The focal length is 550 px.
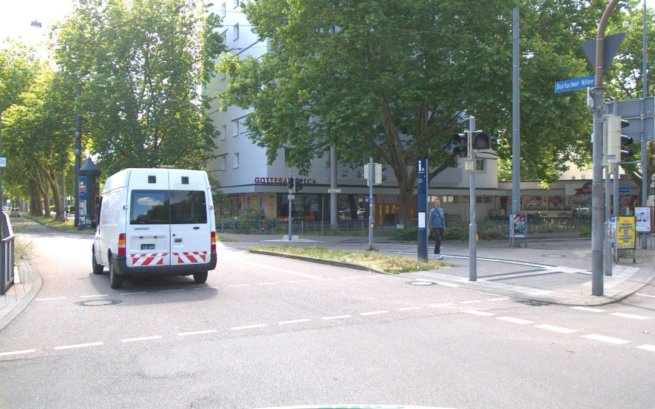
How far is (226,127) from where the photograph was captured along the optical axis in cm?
5136

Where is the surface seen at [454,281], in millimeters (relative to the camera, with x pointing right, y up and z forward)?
(2705, -1706, 12220)

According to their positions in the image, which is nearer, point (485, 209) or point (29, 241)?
point (29, 241)

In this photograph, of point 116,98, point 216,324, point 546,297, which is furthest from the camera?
point 116,98

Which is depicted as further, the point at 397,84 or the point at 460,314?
the point at 397,84

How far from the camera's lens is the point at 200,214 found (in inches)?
452

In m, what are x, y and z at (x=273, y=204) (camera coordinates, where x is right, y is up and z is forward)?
(-4.72, -0.25, 43.94)

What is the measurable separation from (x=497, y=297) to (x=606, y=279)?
12.5ft

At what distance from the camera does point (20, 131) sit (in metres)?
46.1

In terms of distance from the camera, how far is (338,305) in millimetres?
9405

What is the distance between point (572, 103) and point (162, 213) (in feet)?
64.1

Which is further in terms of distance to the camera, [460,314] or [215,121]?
[215,121]

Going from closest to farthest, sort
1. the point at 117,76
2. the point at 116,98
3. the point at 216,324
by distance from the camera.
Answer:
the point at 216,324
the point at 116,98
the point at 117,76

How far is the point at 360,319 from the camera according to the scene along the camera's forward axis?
8.12 m

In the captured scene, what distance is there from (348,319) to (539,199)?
171 ft

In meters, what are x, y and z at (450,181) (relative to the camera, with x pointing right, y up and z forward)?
(11.36, 1.86, 53.31)

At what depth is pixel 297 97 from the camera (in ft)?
96.0

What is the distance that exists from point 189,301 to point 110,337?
290cm

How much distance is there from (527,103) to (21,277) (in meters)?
20.8

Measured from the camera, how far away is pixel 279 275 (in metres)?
13.4

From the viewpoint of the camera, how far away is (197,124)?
4930 cm

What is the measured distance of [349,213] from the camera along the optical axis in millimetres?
52148

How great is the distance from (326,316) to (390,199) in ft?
149
